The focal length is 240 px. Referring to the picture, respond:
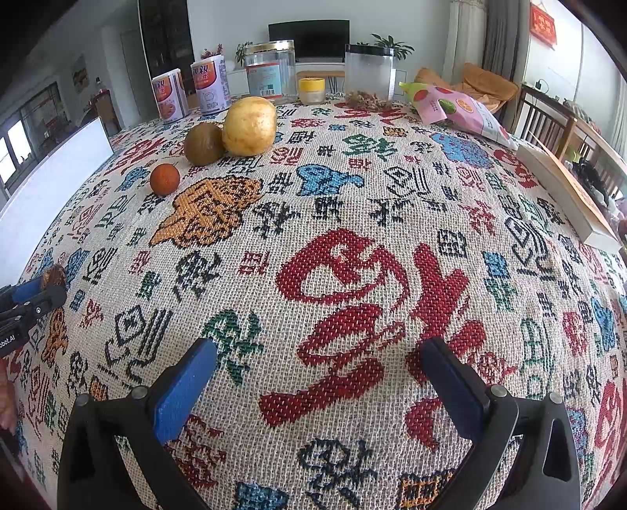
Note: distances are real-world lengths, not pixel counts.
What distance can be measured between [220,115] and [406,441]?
0.489 m

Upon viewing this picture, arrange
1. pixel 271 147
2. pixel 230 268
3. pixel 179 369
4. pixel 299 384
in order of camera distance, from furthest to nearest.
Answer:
pixel 271 147, pixel 230 268, pixel 299 384, pixel 179 369

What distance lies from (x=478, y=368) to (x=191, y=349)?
139mm

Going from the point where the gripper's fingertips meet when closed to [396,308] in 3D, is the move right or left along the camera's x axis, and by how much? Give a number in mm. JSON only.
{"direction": "right", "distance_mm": 41}

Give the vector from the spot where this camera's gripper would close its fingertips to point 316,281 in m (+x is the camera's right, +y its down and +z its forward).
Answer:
(-0.001, -0.030, 0.004)

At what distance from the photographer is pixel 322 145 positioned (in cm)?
23.3

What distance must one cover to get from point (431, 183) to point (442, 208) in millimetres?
54

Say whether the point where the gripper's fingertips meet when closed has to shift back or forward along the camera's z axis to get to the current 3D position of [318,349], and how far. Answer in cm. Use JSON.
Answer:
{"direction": "back", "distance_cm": 1.8}

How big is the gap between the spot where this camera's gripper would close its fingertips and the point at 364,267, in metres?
0.047

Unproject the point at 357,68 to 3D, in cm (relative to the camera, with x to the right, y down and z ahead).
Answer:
(6.3, -31.6, 27.7)

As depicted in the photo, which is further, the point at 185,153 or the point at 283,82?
the point at 283,82

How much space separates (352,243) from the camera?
0.150m

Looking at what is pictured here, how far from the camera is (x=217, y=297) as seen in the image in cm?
12.9

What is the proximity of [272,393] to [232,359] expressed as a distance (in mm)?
26

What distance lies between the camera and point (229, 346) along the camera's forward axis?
0.112 meters

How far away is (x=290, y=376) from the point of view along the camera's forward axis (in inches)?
4.07

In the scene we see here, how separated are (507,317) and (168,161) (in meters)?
0.378

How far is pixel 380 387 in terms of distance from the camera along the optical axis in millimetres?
99

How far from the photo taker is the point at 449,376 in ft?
0.252

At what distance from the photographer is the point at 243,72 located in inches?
75.88

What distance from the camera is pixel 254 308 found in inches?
4.91

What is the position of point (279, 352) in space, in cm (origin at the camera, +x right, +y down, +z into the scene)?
(-1.8, 3.9, 11.0)

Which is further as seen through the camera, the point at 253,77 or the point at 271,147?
the point at 253,77

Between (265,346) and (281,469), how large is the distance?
0.060 meters

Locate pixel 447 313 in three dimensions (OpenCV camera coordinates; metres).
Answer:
(0.072, 0.024, 0.119)

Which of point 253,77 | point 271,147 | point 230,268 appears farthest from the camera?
point 253,77

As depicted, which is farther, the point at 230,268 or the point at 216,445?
the point at 230,268
